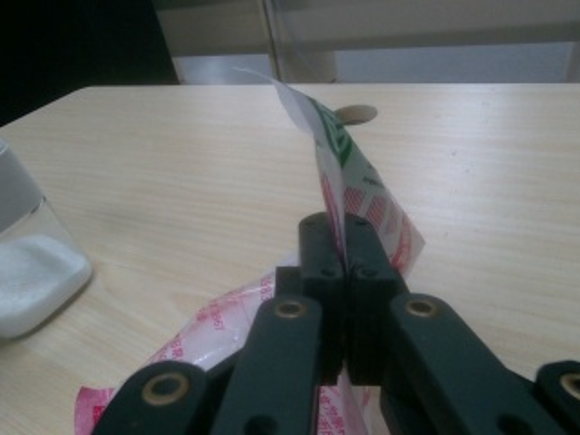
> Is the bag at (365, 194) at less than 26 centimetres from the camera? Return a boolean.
True
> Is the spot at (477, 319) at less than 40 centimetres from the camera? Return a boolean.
True
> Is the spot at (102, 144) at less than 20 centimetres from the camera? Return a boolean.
False
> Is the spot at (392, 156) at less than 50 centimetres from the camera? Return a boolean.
True
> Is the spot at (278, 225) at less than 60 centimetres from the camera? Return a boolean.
True
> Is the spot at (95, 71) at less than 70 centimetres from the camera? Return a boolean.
False
